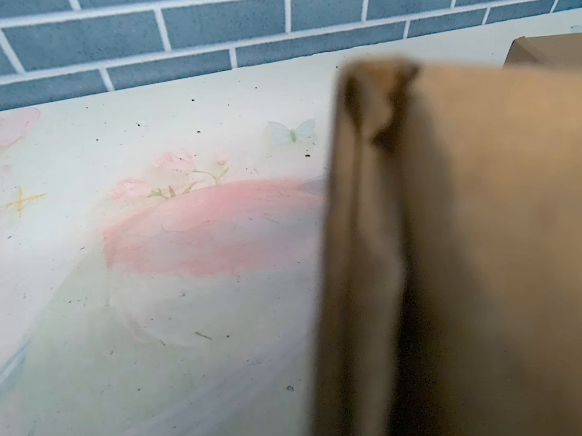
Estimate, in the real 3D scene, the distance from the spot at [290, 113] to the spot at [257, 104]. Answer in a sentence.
They're about 3.3 centimeters apart.
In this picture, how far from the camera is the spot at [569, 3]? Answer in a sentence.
Its depth is about 51.2 centimeters.
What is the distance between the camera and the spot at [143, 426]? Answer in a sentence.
It's roughly 16.6 centimeters from the lens.
